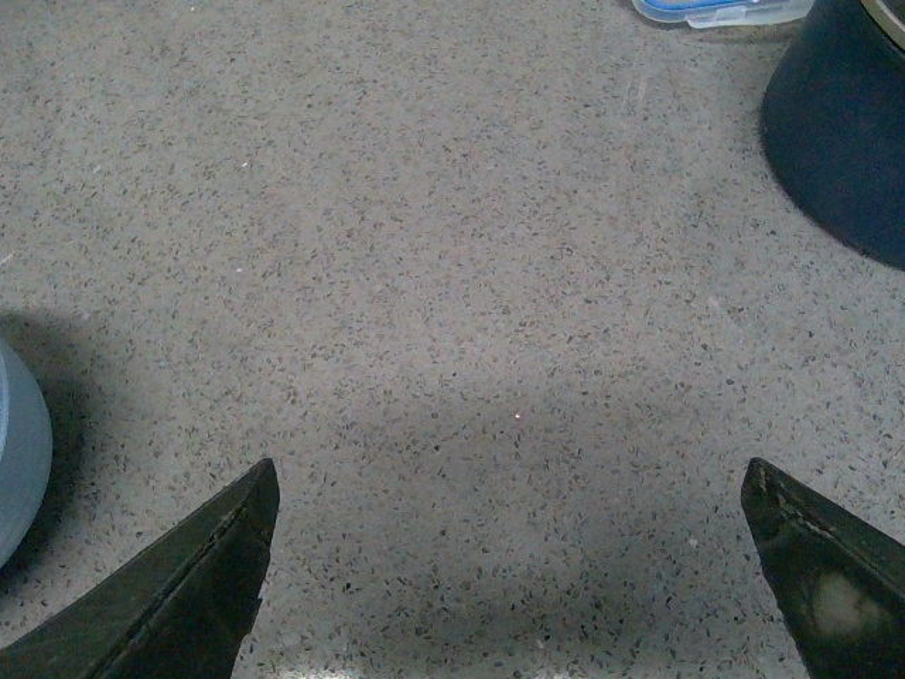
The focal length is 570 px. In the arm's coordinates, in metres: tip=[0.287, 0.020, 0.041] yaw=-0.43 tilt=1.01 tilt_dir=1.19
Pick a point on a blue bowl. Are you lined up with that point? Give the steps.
Blue bowl: at (17, 453)
Where the gripper would land, going straight down: (496, 558)
Gap right in the picture: about -0.152 m
Gap up in the picture: about 0.025 m
Picture right, in the arm's axes = (cos(yaw), sin(yaw)) = (cos(-0.43), sin(-0.43)) = (0.909, -0.417)
Picture up, in the arm's axes = (-sin(yaw), cos(yaw)) = (0.417, 0.909)
Move = gap right * picture right + gap up * picture up = -0.152 * (0.909, -0.417) + 0.025 * (0.417, 0.909) = (-0.128, 0.086) m
Target = tip + move = (0.287, 0.020) + (-0.128, 0.086) = (0.159, 0.106) m
Distance to move = sqrt((-0.128)^2 + 0.086^2) = 0.154 m
Lined up (within 0.02 m)? 0.154 >= 0.02, so no
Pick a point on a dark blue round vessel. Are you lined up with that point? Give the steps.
Dark blue round vessel: at (847, 128)
Where the gripper would land, going straight down: (496, 558)
Gap right in the picture: about 0.145 m
Gap up in the picture: about 0.156 m
Picture right, in the arm's axes = (cos(yaw), sin(yaw)) = (cos(-0.43), sin(-0.43)) = (0.909, -0.417)
Picture up, in the arm's axes = (-sin(yaw), cos(yaw)) = (0.417, 0.909)
Move = gap right * picture right + gap up * picture up = 0.145 * (0.909, -0.417) + 0.156 * (0.417, 0.909) = (0.197, 0.081) m
Target = tip + move = (0.287, 0.020) + (0.197, 0.081) = (0.484, 0.101) m
Distance to move = sqrt(0.197^2 + 0.081^2) = 0.213 m
Lined up (within 0.02 m)? 0.213 >= 0.02, so no
